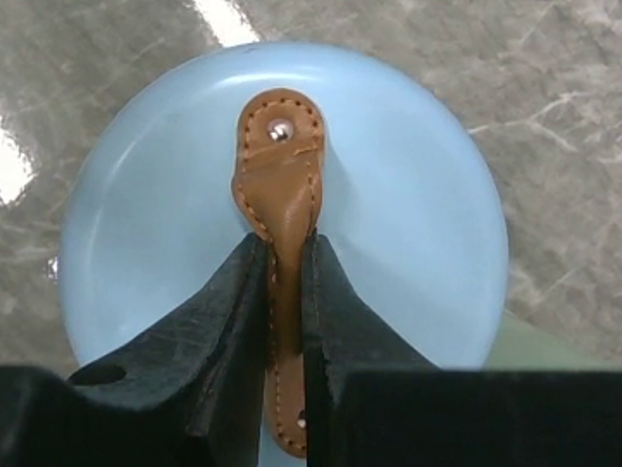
Q1. Estimate the true distance between the spot at pixel (145,323) and the spot at pixel (171,4). I need it in centimeters.
A1. 20.3 centimeters

Q2. what is distance of the spot at pixel (199,138) to the camera
I need it in centimeters.
A2. 15.2 centimeters

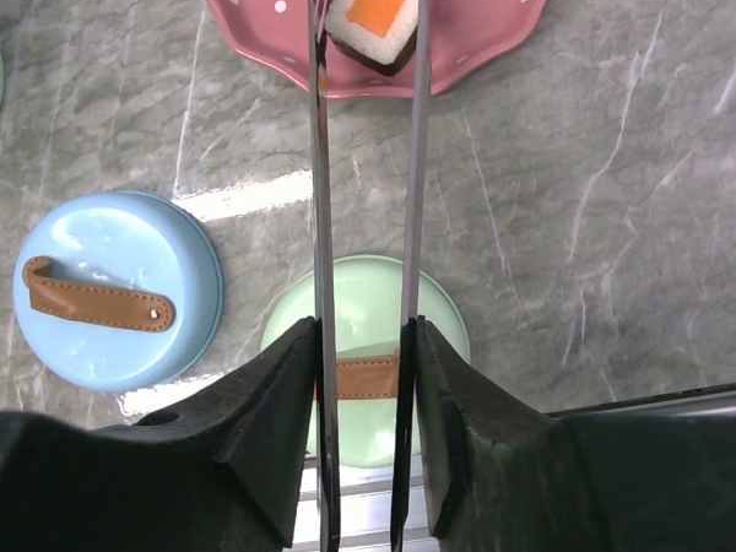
Q3. Estimate the true distance between the spot at pixel (687,103) and the spot at pixel (389,200). I need it in centimeters.
A3. 16.0 centimeters

Q4. what is distance of the spot at pixel (293,109) to the camera
I need it in centimeters.
A4. 25.9 centimeters

